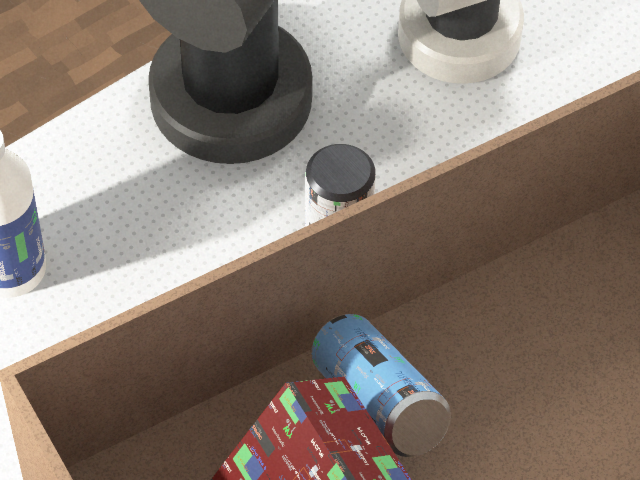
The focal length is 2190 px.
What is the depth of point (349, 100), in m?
1.856
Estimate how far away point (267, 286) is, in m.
1.606
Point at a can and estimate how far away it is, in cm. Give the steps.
Pixel: (383, 384)
Endpoints: (361, 402), (406, 360)
Apparent size = √((406 - 361)² + (402 - 360)²) = 62 px
True size ≈ 4.6 cm
Distance = focal length × true size / apparent size = 2190 × 4.6 / 62 = 162.5 cm
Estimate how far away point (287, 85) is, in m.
1.821
